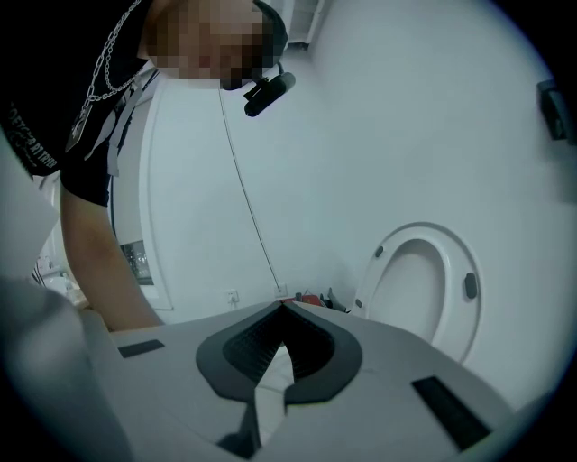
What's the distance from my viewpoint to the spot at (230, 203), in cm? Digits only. 80.3
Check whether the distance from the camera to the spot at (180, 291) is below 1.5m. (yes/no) Yes
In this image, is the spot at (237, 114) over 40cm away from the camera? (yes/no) Yes
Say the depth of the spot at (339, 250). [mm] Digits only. 913
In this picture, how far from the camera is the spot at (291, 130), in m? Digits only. 0.841
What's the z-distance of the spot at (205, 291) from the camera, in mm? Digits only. 796
